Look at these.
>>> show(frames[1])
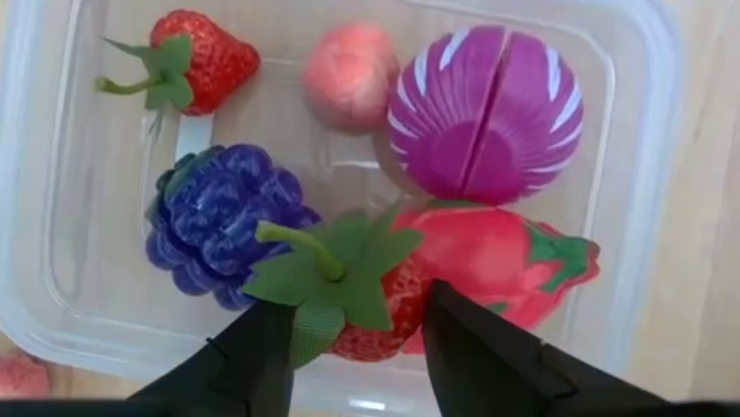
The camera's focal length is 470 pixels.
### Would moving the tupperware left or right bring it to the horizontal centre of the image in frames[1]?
right

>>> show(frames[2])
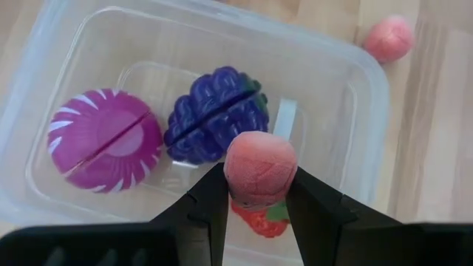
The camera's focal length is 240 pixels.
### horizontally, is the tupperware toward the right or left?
right

